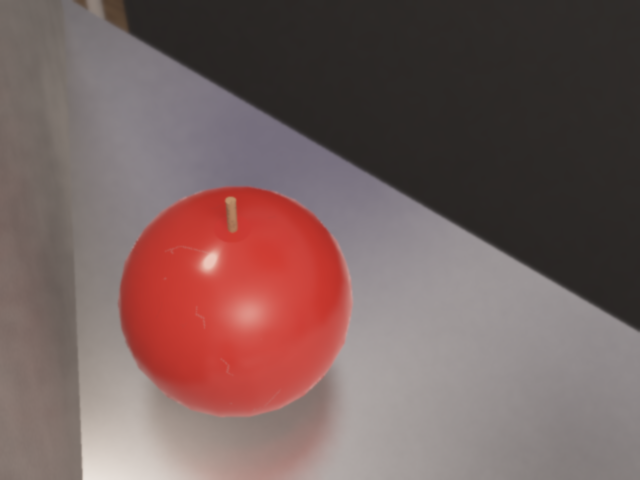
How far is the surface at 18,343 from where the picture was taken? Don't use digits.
fourteen centimetres
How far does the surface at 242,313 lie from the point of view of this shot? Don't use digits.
sixteen centimetres
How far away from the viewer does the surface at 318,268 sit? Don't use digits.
seventeen centimetres
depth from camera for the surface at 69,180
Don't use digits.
twenty-six centimetres
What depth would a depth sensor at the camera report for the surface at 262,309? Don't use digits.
sixteen centimetres
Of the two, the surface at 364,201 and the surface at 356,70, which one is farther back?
the surface at 356,70
